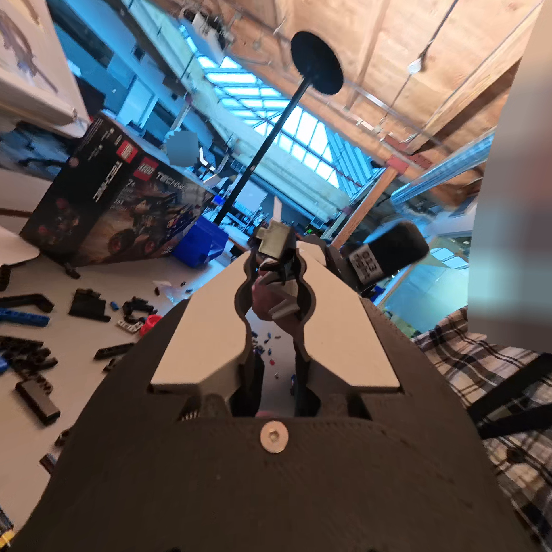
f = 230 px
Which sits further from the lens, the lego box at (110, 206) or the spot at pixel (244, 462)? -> the lego box at (110, 206)
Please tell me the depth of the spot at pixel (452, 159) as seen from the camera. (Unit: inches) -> 104.3 in
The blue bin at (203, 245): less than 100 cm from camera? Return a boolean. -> true
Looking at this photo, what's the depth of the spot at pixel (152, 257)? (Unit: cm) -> 49.2 cm
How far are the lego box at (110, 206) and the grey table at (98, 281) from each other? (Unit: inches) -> 4.3 in
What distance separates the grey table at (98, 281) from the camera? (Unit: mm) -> 329 mm
